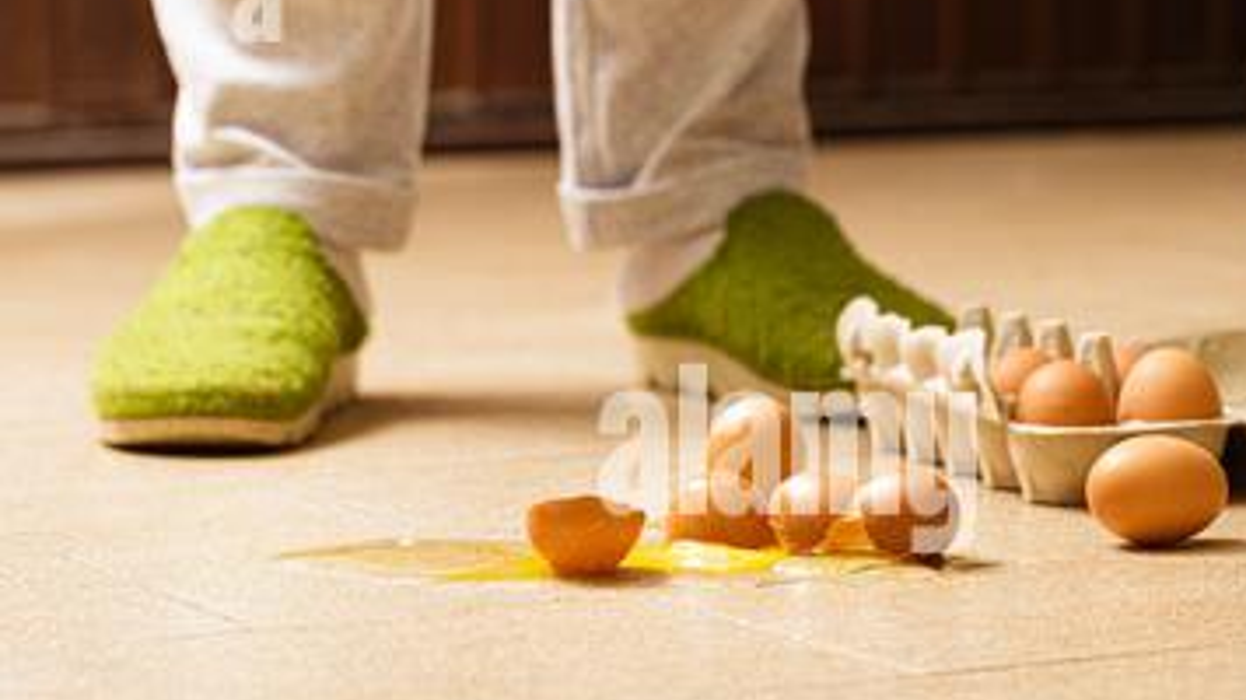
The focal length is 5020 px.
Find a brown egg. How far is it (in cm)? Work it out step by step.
Pixel: (1156, 491)
Edge pixels: (1086, 491), (1230, 491)
Span in pixels = 1230 - 1086 = 144 px
Real span ≈ 5.8 cm
Depth = focal length × real span / span in pixels = 5020 × 5.8 / 144 = 202.2 cm
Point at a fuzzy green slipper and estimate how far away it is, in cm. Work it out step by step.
Pixel: (768, 302)
Edge pixels: (638, 348), (873, 267)
Span in pixels = √((873 - 638)² + (348 - 267)²) = 249 px
Real span ≈ 11.9 cm
Depth = focal length × real span / span in pixels = 5020 × 11.9 / 249 = 239.9 cm
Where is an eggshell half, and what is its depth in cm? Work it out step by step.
Pixel: (582, 533)
Edge pixels: (526, 530), (638, 537)
Span in pixels = √((638 - 526)² + (537 - 530)²) = 112 px
Real span ≈ 4.4 cm
Depth = focal length × real span / span in pixels = 5020 × 4.4 / 112 = 197.2 cm
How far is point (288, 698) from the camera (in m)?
1.776
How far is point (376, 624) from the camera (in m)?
1.887
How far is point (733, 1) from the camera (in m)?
2.409
